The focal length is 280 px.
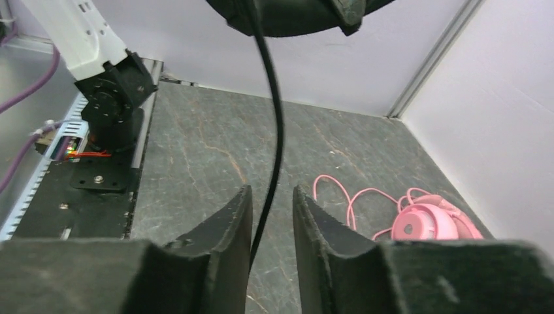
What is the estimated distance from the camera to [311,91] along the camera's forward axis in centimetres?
82.7

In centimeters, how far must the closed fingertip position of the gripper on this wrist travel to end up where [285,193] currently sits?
35.8

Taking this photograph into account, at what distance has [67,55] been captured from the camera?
33.4cm

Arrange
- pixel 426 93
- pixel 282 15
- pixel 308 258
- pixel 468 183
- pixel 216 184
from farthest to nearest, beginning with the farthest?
pixel 426 93
pixel 468 183
pixel 216 184
pixel 282 15
pixel 308 258

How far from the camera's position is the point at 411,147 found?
2.534ft

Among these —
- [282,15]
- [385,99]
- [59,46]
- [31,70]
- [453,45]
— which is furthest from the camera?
[385,99]

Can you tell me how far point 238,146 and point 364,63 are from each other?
467 millimetres

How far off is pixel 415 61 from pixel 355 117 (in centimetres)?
24.5

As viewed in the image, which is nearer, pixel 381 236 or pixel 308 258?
pixel 308 258

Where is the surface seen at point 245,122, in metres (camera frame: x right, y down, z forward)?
(-0.065, -0.077, 0.621)

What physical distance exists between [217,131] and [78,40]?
281mm

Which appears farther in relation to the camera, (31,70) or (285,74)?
(285,74)

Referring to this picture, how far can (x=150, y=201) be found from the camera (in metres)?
0.41

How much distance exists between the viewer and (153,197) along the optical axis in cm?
41.6

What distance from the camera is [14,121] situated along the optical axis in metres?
0.43

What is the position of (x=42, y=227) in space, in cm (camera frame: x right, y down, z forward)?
(-27.8, 8.3, 33.4)

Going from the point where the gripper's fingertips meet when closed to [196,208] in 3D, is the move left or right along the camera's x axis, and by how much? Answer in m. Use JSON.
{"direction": "left", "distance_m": 0.117}

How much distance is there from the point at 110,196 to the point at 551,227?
774 mm

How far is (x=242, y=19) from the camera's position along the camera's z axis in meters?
0.17

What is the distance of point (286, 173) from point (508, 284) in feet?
1.68

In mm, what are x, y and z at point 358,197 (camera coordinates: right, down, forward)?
(164, 77, 556)

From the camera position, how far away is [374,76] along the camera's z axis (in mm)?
827

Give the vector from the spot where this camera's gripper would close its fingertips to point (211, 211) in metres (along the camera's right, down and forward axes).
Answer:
(-0.095, 0.065, 0.280)

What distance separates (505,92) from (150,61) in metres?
0.83

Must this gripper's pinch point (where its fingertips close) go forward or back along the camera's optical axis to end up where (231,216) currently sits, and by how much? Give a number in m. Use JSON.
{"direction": "back", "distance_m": 0.051}

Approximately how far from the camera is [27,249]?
0.03 meters

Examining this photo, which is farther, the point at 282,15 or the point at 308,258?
the point at 282,15
